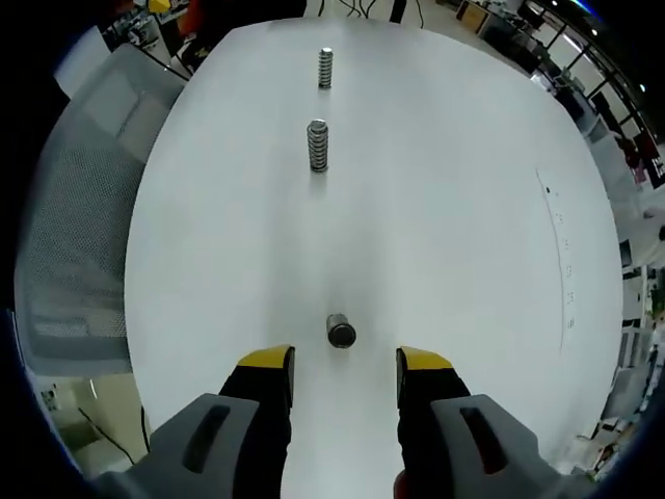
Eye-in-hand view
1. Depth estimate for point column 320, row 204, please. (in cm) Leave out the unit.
18.7
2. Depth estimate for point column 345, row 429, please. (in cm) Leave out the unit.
15.1
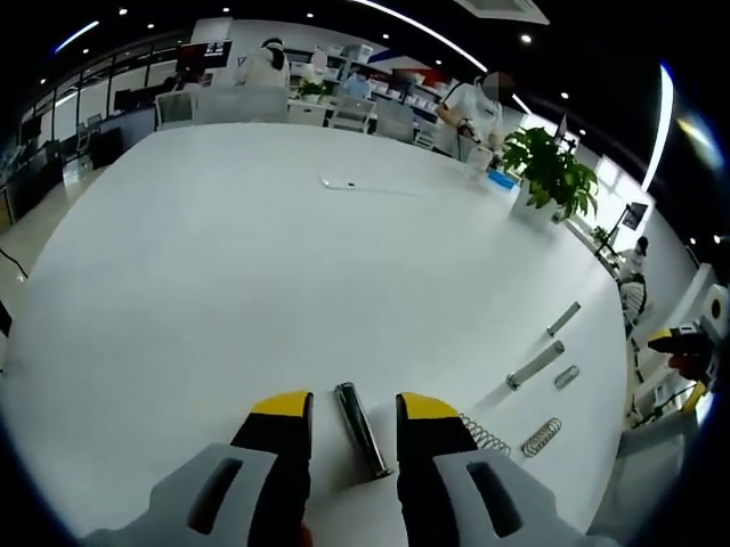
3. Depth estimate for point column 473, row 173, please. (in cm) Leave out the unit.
77.6
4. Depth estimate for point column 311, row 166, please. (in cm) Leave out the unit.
39.3
